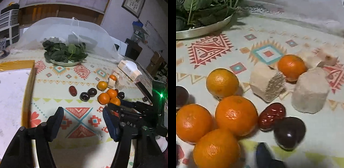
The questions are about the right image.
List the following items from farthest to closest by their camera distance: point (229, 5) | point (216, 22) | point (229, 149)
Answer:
1. point (229, 5)
2. point (216, 22)
3. point (229, 149)

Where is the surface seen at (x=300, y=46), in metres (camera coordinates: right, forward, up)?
(0.072, 0.274, 0.064)

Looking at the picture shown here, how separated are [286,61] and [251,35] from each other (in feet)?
0.397

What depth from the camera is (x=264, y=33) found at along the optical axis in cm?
29.8

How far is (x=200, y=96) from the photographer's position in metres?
0.176

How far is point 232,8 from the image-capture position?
0.282 m

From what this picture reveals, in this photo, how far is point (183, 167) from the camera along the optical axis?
116mm

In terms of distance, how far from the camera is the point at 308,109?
16.8 centimetres

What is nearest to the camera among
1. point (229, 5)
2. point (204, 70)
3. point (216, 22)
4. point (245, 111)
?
point (245, 111)

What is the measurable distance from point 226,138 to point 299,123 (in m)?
0.063

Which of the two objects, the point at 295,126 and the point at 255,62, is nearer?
the point at 295,126

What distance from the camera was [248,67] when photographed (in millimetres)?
220

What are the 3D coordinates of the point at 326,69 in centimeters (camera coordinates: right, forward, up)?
(10.0, 23.4, 2.3)

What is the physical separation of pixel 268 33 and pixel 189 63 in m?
0.155

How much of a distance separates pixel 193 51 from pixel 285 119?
0.596ft

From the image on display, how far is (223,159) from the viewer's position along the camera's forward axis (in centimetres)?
10.1

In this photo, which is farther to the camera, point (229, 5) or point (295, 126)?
point (229, 5)

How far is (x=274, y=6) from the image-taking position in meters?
0.346

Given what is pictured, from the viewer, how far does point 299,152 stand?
0.140m

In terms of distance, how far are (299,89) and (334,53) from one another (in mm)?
120

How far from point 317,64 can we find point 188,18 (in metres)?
0.231

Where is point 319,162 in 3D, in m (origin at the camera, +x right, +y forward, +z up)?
(0.059, 0.134, -0.068)

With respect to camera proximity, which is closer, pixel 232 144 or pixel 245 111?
pixel 232 144
